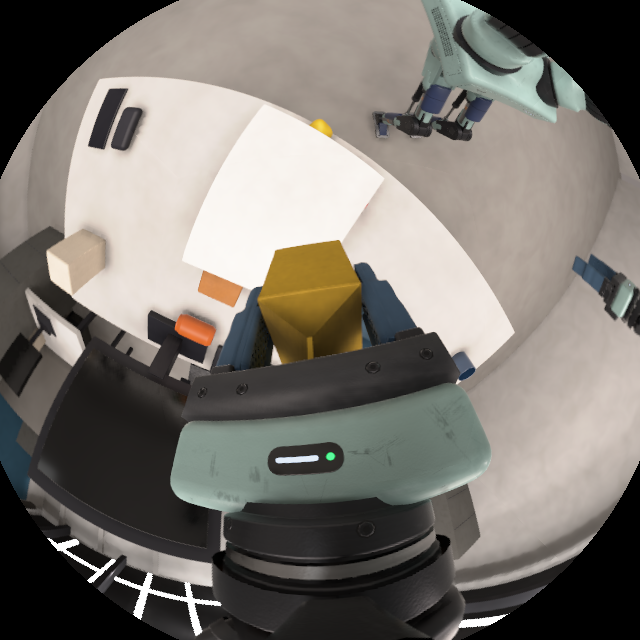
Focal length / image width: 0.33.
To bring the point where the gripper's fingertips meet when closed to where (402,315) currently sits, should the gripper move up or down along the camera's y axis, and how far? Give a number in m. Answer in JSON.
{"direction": "down", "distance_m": 0.019}

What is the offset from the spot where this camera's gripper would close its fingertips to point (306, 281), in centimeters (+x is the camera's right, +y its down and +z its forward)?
(-0.2, -0.1, -3.3)

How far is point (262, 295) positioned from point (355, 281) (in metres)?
0.052

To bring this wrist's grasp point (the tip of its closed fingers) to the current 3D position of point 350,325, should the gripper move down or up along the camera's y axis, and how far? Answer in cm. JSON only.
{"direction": "down", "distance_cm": 2.4}

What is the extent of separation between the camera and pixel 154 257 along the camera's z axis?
1.342ft

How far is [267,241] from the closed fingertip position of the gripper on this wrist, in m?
0.244

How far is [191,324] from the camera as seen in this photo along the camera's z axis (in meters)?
0.497

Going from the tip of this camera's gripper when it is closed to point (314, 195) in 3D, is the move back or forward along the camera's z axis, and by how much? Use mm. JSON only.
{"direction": "forward", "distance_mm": 168}

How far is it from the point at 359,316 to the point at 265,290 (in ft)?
0.186

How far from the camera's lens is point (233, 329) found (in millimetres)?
111

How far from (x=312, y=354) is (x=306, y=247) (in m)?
0.116

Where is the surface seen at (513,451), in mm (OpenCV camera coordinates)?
(2533, 1722, 1520)

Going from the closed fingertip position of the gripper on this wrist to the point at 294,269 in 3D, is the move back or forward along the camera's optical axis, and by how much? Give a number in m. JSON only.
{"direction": "back", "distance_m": 0.018}

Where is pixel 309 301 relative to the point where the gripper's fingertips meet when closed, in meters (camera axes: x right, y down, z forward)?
(0.000, 0.012, -0.043)

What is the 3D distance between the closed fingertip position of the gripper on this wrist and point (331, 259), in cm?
2.7

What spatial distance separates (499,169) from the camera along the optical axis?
799 mm

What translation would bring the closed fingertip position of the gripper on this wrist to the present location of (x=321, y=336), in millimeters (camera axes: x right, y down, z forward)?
(6, 28, -62)

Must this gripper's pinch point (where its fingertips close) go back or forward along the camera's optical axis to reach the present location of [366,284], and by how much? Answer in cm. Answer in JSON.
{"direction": "back", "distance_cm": 3.5}

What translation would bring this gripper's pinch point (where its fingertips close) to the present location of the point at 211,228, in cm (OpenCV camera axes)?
(-18.3, -13.8, 15.7)

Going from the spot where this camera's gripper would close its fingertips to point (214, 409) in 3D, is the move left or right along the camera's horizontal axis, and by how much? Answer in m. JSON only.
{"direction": "left", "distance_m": 0.029}
